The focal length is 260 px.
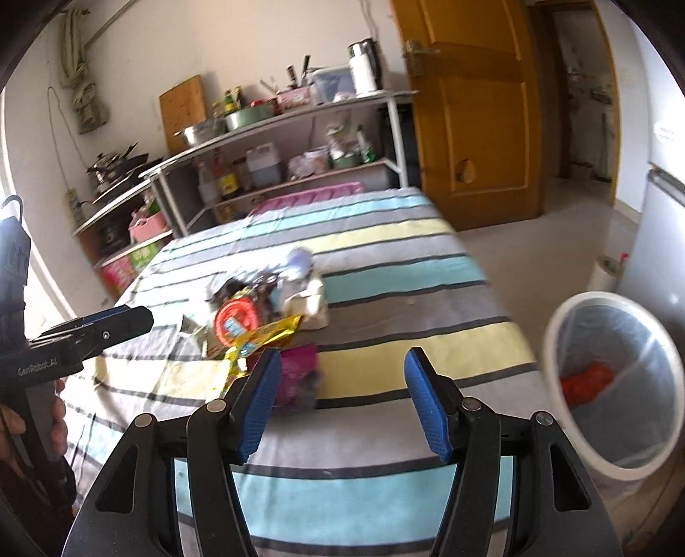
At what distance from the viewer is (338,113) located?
1.004 metres

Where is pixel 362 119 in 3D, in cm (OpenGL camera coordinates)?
(11.3, 87.4, -116.2)

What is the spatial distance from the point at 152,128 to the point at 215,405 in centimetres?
170.9

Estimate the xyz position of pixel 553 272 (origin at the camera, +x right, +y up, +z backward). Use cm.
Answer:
(94.6, 7.1, -88.9)

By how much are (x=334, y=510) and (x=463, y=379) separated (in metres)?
0.119

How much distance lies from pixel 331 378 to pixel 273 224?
34.0 cm

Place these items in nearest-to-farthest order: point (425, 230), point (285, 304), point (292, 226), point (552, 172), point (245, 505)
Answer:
point (245, 505) → point (285, 304) → point (425, 230) → point (292, 226) → point (552, 172)

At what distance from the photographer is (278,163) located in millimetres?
1190

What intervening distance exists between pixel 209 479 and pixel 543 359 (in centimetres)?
26.7

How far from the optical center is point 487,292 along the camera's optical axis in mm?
219

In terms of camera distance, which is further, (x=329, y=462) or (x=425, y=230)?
(x=425, y=230)

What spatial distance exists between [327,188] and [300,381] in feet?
3.827

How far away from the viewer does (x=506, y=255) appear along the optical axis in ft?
3.430

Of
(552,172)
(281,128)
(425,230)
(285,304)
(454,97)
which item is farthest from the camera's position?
(552,172)

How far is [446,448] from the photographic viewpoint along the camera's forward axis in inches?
2.44

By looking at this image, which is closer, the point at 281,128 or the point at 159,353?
the point at 159,353

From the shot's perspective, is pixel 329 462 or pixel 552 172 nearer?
pixel 329 462

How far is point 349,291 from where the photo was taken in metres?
0.263

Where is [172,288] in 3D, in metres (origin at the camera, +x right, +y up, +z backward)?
(-0.265, 0.001, -0.357)

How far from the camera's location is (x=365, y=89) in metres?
0.754

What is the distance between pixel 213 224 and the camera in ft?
4.379

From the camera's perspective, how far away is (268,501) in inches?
4.64

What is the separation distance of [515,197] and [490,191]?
0.623ft
